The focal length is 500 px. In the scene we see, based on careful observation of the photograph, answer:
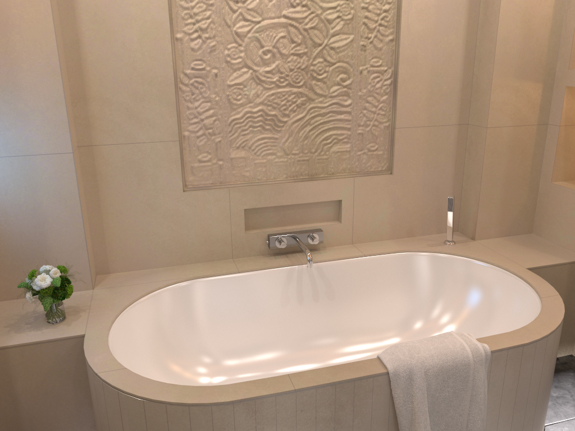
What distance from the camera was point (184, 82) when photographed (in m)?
2.19

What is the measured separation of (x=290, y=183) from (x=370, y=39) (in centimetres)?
78

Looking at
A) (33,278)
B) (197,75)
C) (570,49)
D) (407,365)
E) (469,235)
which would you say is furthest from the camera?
(469,235)

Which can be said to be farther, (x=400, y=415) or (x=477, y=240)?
(x=477, y=240)

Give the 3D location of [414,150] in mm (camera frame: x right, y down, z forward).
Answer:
(657, -338, 2572)

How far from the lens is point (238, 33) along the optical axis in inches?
86.2

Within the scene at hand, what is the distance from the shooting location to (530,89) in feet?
8.14

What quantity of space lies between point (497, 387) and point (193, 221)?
4.74 feet

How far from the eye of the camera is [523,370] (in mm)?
1755

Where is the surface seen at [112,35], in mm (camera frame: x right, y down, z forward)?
(-713, -736, 2031)

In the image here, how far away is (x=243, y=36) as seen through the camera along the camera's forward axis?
220cm

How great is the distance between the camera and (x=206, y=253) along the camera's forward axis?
7.94 feet

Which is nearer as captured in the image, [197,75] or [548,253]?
[197,75]

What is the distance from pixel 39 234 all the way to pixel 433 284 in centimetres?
184

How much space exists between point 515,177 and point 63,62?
222 centimetres

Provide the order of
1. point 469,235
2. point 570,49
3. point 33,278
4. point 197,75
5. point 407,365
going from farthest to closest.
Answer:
point 469,235, point 570,49, point 197,75, point 33,278, point 407,365

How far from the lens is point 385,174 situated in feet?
8.47

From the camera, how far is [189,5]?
2.10 metres

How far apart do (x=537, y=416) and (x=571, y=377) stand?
64cm

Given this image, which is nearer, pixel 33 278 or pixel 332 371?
pixel 332 371

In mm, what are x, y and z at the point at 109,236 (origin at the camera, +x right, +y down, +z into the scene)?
(-809, 96, 2266)

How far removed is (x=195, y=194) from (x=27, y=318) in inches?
33.7

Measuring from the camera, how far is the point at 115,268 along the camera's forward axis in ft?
7.60
